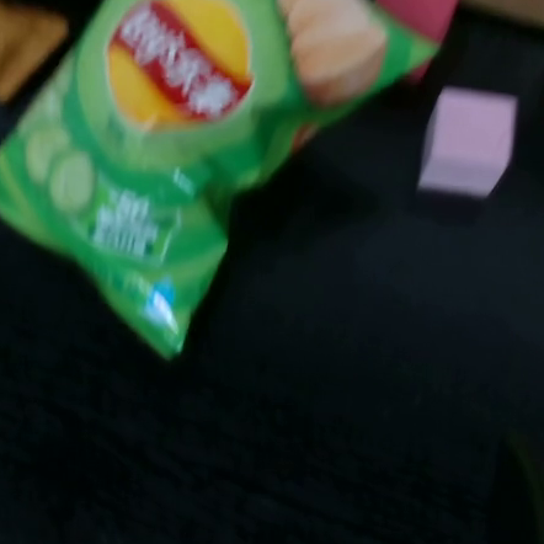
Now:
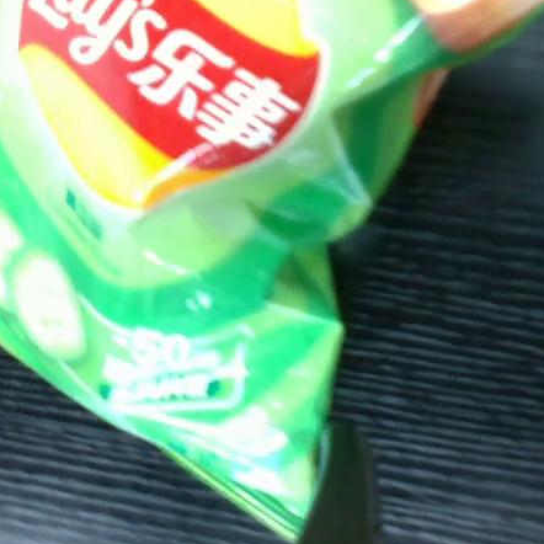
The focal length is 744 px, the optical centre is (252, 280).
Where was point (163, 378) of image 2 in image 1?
[124, 232]
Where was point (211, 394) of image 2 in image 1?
[146, 253]
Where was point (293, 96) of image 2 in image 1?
[235, 96]
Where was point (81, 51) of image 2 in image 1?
[141, 52]
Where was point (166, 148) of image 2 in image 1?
[169, 104]
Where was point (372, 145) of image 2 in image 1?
[267, 141]
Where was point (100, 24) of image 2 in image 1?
[153, 42]
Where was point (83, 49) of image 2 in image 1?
[142, 52]
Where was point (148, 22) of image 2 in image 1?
[177, 44]
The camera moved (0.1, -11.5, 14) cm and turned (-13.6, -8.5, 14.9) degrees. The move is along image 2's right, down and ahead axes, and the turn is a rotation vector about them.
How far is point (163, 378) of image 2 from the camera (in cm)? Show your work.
Match in image 1: (124, 232)
Lens distortion: small
Corrected for the turn = (124, 232) rotated by (13.6, 8.5, -14.9) degrees = (201, 74)
Shift in y = 74 - 378 = -304 px
Pixels from centre = 74 - 280 = -206 px
Depth = (focal length × move down - pixels from centre × move ahead) / shift = (744 × (-11.5) - (-206) × 14) / (-304) = (-8556 - (-2884)) / (-304) = -5672 / (-304) = 18.7 cm
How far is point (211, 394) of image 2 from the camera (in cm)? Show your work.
Match in image 1: (146, 253)
Lens distortion: small
Corrected for the turn = (146, 253) rotated by (13.6, 8.5, -14.9) degrees = (228, 89)
Shift in y = 89 - 394 = -305 px
Pixels from centre = 89 - 280 = -191 px
Depth = (focal length × move down - pixels from centre × move ahead) / shift = (744 × (-11.5) - (-191) × 14) / (-305) = (-8556 - (-2674)) / (-305) = -5882 / (-305) = 19.3 cm
